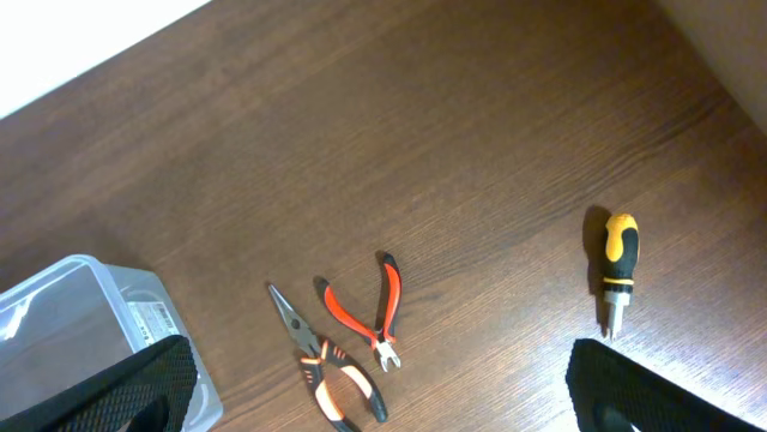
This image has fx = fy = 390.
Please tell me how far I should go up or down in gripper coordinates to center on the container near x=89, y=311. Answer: Move 18.2 cm down.
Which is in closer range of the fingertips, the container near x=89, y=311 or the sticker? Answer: It's the sticker that's closer.
